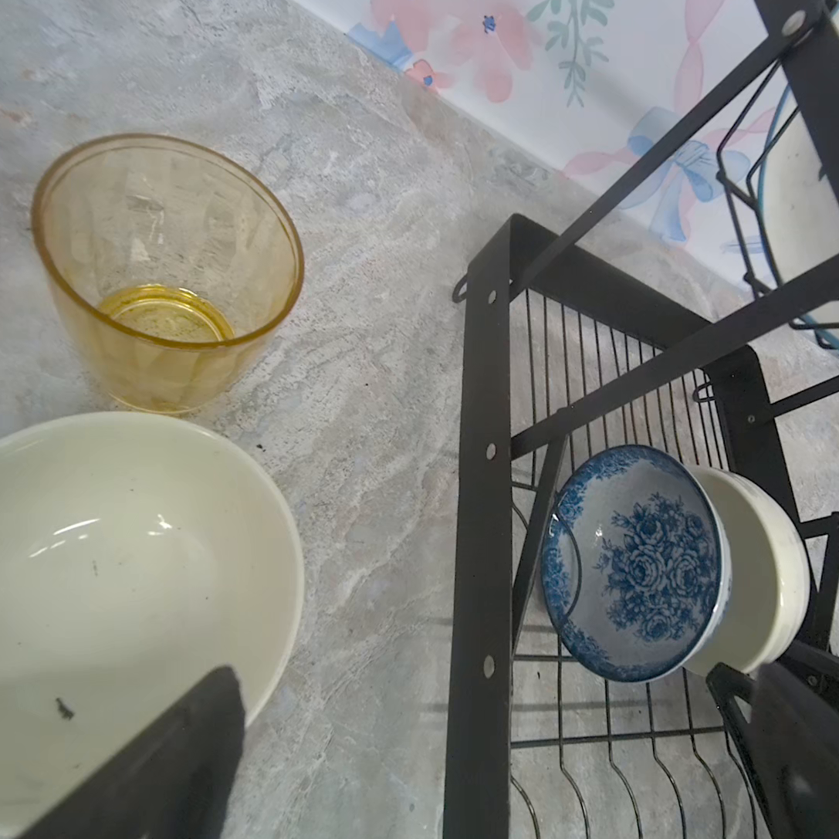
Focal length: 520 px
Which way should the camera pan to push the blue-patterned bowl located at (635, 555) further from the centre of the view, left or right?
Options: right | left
left

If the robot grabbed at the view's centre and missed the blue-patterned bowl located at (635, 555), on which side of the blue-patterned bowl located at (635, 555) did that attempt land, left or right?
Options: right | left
left

